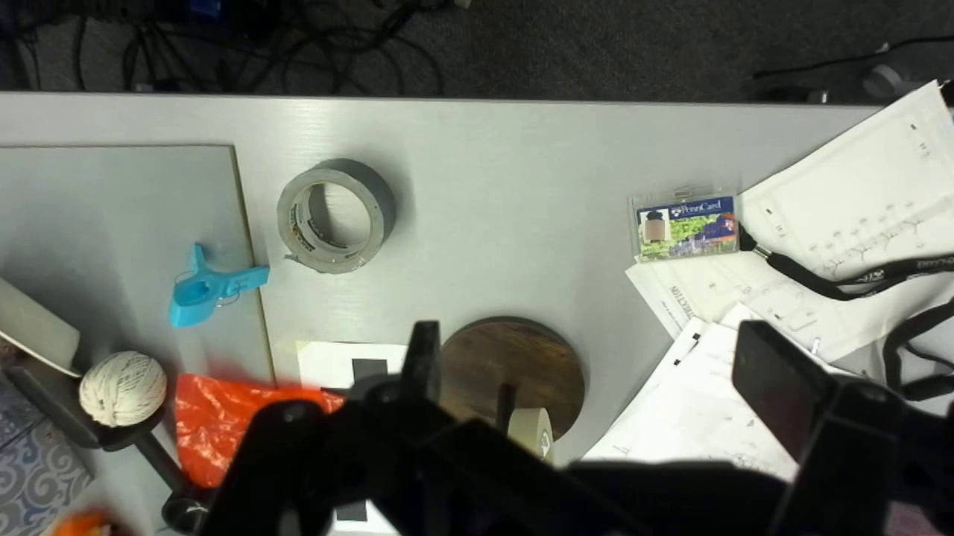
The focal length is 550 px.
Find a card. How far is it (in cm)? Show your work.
Pixel: (686, 228)
Edges: (638, 234), (736, 223)
Size in pixels = √((736 − 638)² + (234 − 223)²) = 99 px
True size ≈ 8.8 cm
Depth = focal length × true size / size in pixels = 550 × 8.8 / 99 = 48.9 cm
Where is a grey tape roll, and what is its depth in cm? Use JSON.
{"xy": [380, 201], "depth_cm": 51.3}
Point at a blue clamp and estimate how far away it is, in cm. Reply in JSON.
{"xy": [201, 293], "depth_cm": 52.9}
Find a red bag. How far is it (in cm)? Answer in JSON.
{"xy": [216, 424], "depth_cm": 63.6}
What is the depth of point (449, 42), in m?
1.25
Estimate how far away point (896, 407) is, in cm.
11.1
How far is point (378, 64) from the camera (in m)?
1.27
